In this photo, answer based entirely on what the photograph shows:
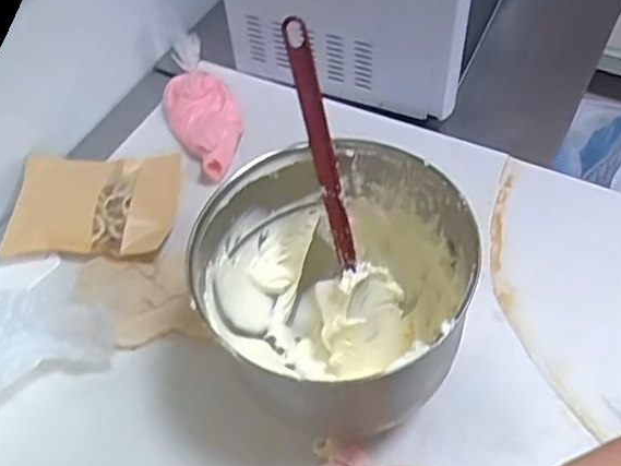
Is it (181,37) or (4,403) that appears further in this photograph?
(181,37)

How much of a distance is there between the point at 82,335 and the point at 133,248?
0.128m

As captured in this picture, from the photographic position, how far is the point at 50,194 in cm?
80.4

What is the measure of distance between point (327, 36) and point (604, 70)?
127.7cm

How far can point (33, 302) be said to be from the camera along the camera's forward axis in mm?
656

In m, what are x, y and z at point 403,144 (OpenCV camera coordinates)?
(0.129, -0.123, 0.907)

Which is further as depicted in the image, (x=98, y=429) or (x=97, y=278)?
(x=97, y=278)

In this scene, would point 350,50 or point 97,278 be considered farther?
point 350,50

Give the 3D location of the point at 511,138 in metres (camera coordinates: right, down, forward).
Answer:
(0.405, -0.191, 1.321)

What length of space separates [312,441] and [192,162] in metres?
0.400

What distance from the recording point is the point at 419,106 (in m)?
0.886

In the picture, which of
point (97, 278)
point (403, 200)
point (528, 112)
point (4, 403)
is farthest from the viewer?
point (528, 112)

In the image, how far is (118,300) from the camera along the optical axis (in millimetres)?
738

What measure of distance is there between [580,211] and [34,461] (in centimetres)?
67.0

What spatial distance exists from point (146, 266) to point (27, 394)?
0.186 meters

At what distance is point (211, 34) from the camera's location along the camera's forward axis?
920mm

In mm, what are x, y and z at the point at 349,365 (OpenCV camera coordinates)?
(39, 130, 644)

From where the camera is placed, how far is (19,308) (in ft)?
2.173

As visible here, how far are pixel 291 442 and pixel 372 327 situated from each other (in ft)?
0.444

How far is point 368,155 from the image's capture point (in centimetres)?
58.8

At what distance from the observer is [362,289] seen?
2.019 ft

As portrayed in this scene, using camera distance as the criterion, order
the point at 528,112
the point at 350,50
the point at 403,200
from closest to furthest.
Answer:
1. the point at 403,200
2. the point at 350,50
3. the point at 528,112

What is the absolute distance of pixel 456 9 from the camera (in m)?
0.759
